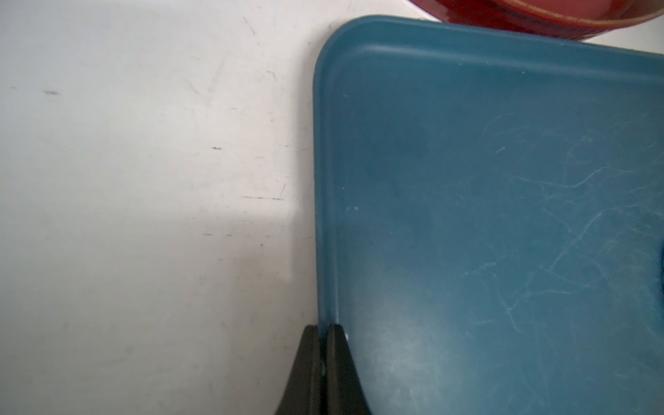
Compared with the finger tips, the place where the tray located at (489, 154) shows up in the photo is higher.
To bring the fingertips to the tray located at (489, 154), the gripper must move 8.2 centimeters to the right, 5.5 centimeters up and 5.2 centimeters forward.
